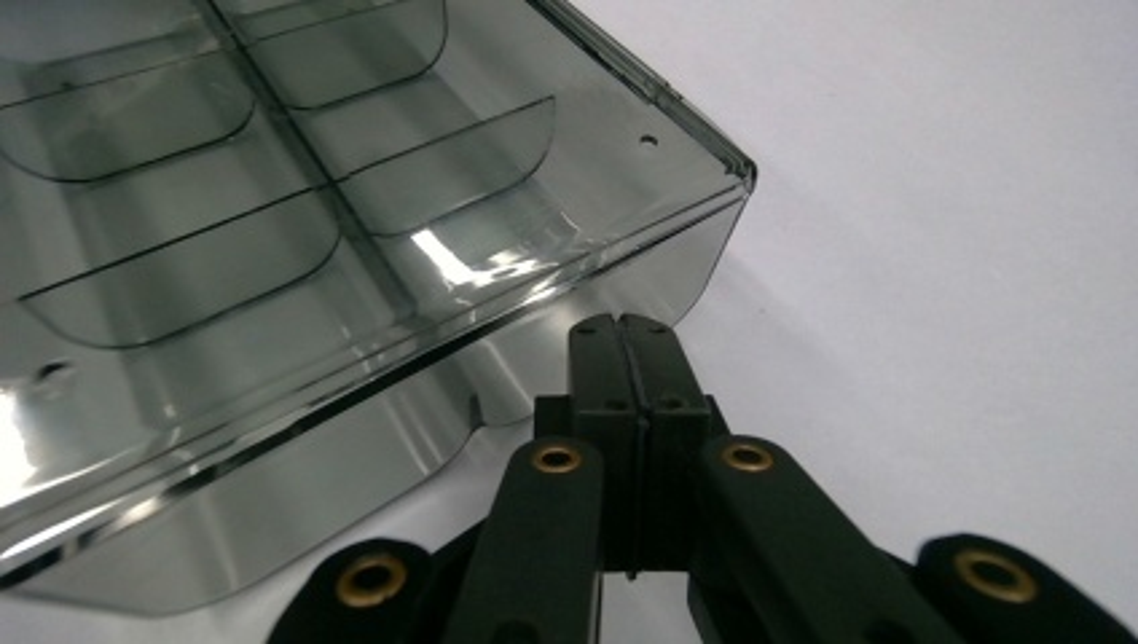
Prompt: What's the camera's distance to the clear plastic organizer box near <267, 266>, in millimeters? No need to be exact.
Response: 143

